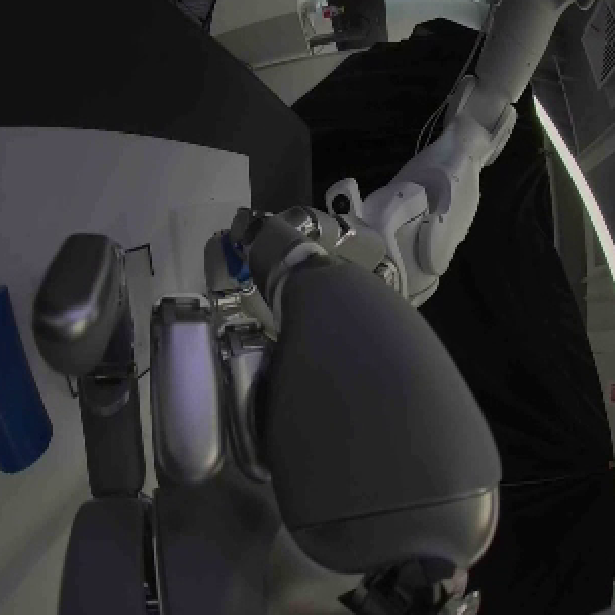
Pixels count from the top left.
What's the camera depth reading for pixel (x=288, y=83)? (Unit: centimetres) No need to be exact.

117

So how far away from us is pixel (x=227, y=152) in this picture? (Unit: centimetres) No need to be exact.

29

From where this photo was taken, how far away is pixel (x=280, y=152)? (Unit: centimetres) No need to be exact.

46

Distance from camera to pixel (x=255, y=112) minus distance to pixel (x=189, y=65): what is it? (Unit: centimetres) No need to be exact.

15

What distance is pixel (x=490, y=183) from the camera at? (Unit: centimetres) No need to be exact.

95

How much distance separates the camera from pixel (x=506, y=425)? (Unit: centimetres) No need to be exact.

79

